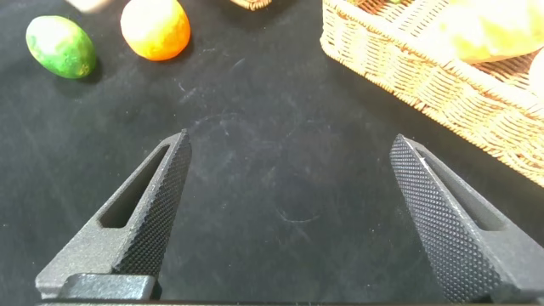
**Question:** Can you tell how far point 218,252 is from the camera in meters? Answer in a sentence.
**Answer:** From the viewpoint of this photo, point 218,252 is 0.242 meters away.

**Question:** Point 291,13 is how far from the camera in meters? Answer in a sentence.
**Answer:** From the viewpoint of this photo, point 291,13 is 0.320 meters away.

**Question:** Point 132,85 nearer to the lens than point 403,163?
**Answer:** No

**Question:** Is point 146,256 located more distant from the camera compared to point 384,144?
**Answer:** No

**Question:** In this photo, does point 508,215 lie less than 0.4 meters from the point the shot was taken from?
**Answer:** Yes

